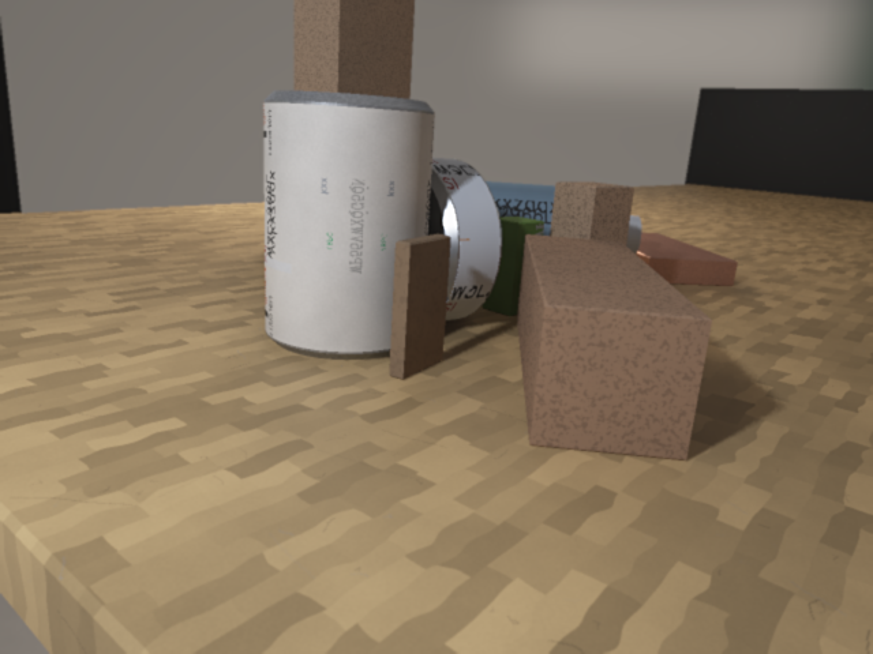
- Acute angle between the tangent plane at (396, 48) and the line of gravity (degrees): 0
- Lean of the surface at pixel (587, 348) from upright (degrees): 0
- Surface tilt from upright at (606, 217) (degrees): 0
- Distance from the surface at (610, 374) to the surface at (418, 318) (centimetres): 8.9
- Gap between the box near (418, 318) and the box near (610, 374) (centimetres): 3.5
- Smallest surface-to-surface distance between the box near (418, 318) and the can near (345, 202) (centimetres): 1.0
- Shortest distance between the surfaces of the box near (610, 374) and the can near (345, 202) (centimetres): 4.7
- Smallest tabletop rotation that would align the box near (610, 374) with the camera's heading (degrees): 4
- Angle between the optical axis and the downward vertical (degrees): 74
